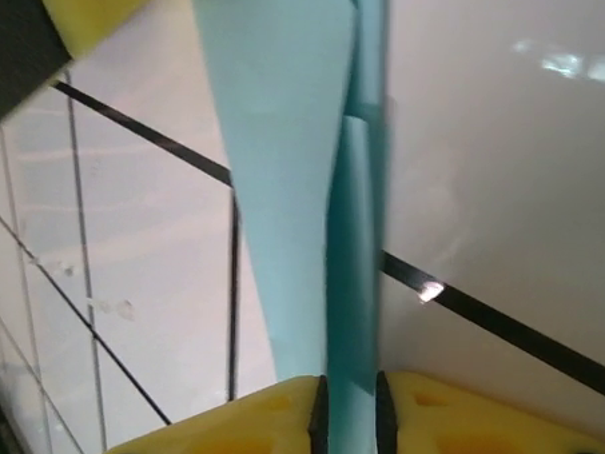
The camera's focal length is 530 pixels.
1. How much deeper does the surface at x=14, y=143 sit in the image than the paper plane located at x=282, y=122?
Roughly 15.5 cm
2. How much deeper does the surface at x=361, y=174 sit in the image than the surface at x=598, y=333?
Roughly 2.4 cm
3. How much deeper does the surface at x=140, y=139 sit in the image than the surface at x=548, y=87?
Roughly 8.9 cm
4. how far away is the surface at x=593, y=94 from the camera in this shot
Roughly 5.8 cm
